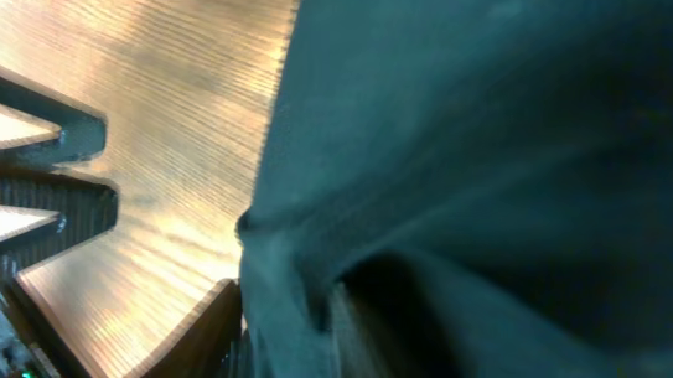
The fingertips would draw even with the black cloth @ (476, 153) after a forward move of 2.2 in.
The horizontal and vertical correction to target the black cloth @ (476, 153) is 2.6 in right and 0.5 in up.
